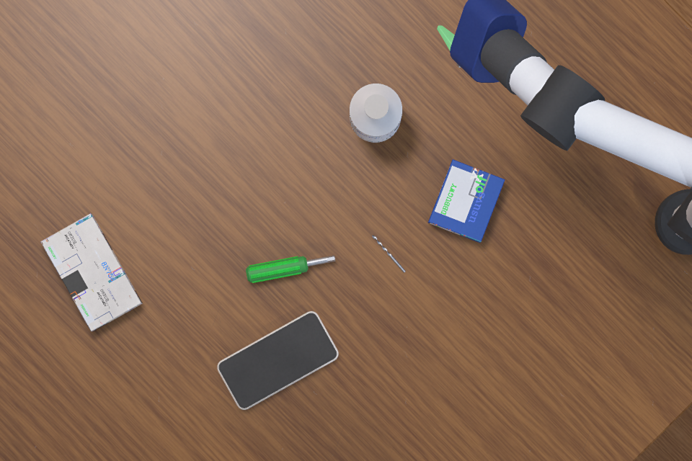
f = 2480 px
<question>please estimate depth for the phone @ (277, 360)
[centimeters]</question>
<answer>315 centimeters</answer>
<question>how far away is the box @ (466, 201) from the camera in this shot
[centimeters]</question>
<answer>314 centimeters</answer>
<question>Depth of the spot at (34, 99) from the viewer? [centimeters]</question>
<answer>317 centimeters</answer>
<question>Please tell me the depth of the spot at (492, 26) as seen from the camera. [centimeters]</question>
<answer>272 centimeters</answer>
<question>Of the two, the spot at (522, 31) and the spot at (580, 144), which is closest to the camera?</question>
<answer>The spot at (522, 31)</answer>
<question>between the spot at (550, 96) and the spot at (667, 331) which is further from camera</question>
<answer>The spot at (667, 331)</answer>
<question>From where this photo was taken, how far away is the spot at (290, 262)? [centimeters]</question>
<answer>314 centimeters</answer>
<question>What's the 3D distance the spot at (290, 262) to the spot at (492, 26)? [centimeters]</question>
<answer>55 centimeters</answer>
